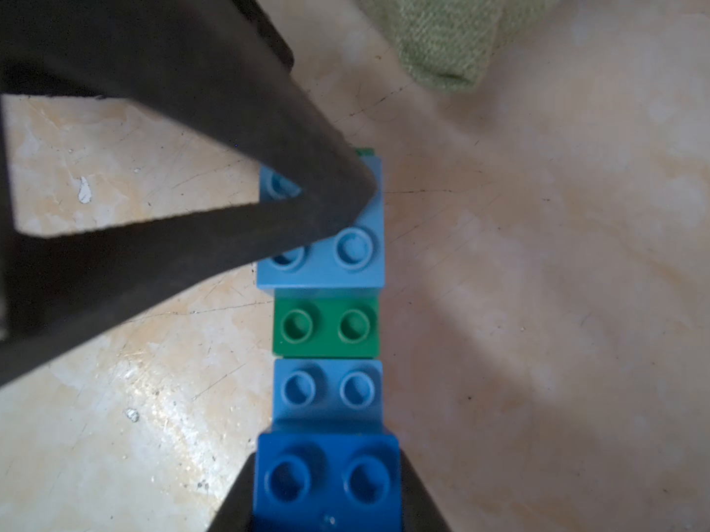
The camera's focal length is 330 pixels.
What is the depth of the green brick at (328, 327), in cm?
9.8
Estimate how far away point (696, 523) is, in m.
0.153
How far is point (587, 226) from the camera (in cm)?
18.1
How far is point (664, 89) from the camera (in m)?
0.193
